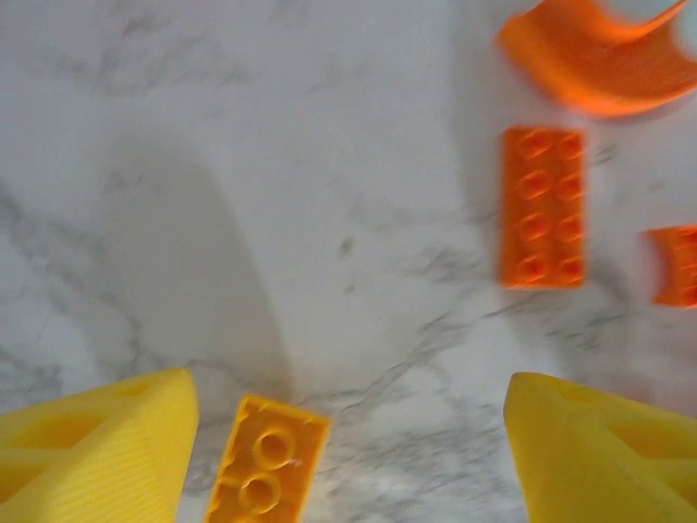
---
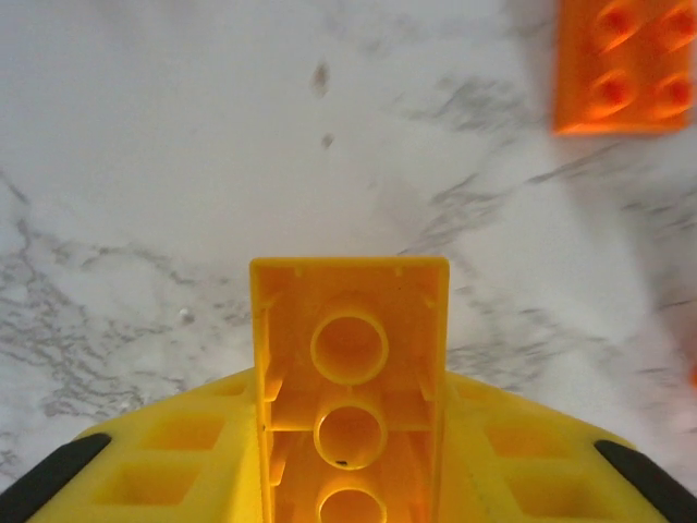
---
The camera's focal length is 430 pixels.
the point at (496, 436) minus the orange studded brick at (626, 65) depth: -1.3 inches.
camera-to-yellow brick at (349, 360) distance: 3.2 inches.
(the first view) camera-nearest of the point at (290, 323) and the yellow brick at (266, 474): The yellow brick at (266, 474).
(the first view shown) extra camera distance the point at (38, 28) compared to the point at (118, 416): 3.7 inches.
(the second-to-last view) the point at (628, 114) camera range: 7.1 inches.
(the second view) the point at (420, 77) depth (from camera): 4.5 inches.
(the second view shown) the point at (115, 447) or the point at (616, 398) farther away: The point at (616, 398).
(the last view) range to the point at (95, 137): 4.5 inches.
